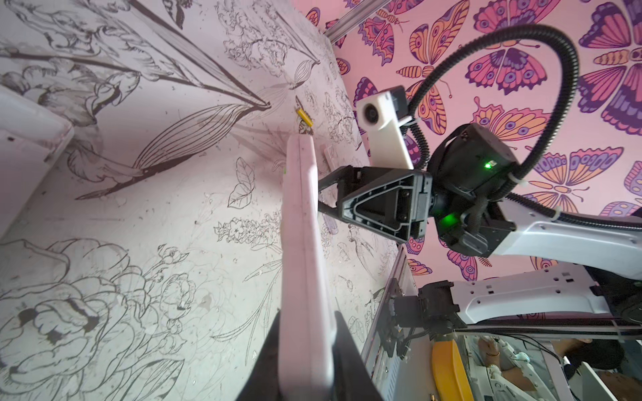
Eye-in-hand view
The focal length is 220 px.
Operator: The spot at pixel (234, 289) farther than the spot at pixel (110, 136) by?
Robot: 2 inches
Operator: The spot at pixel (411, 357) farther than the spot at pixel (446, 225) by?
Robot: 11 inches
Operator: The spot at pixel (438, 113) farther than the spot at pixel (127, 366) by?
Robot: 21 inches
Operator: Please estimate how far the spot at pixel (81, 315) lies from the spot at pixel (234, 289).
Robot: 4 inches
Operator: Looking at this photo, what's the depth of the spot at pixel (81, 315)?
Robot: 5 inches
